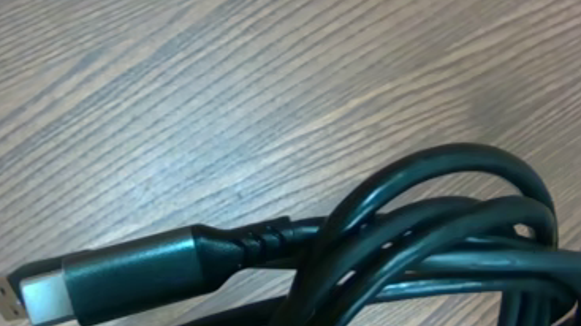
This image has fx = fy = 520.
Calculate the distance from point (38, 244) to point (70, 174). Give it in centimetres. 5
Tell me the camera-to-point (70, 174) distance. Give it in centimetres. 35
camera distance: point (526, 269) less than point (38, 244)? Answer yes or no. yes
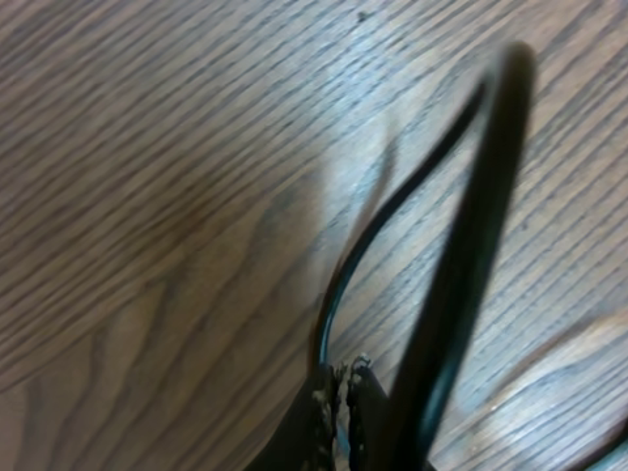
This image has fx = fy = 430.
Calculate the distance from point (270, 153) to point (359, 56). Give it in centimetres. 5
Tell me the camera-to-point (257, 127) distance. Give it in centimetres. 15
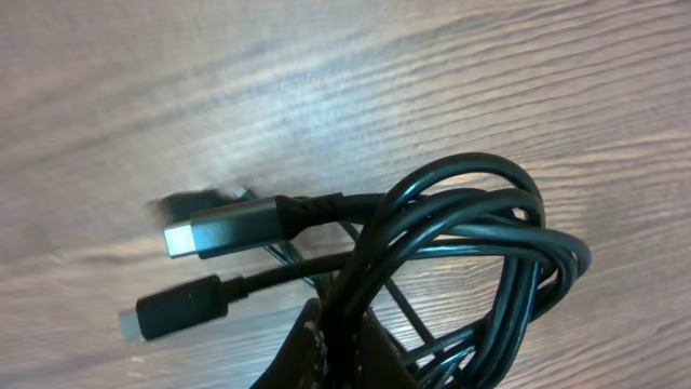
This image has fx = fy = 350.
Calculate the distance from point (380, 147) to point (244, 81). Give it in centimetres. 11
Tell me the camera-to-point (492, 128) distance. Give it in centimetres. 28
